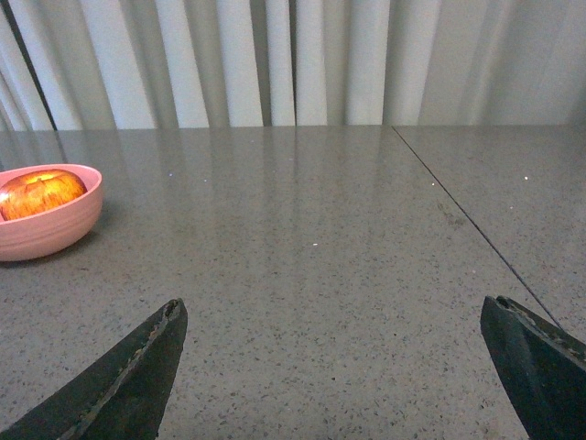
How far into the scene is the bowl at pixel 46,229, counting from the camera? [meters] Digits only.
0.306
I want to know how far the surface at 225,132 is from the camera. [meters] Digits only.
0.691
Need depth of the surface at 178,23 from the camera. [meters] Digits only.
0.634
In three-dimensional space, how far apart are the surface at 81,340 and the bowl at pixel 46,229? [meters] Digits only.
0.110
From this vantage point, how far off is the surface at 81,340? [meters] Digits only.
0.255
For this image, is the camera closer to the surface at 256,261 or not, when compared with the surface at 558,426? Write 1 for yes and 0 for no.
0
Could you estimate how far the surface at 35,291 is from the camera? [meters] Digits only.
0.301
